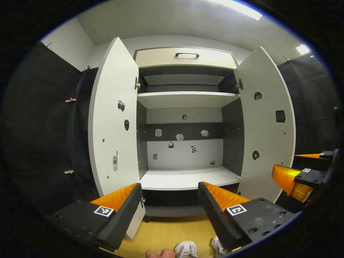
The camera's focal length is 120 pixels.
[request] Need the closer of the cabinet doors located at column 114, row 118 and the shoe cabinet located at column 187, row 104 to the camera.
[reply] The cabinet doors
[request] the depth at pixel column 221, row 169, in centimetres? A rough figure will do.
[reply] 61 centimetres
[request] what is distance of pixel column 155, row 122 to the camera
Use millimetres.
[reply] 716 millimetres
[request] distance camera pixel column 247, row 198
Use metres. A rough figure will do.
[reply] 0.31 metres
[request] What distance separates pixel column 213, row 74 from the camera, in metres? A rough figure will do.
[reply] 0.54 metres
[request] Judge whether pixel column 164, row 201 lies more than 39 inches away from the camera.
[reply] No
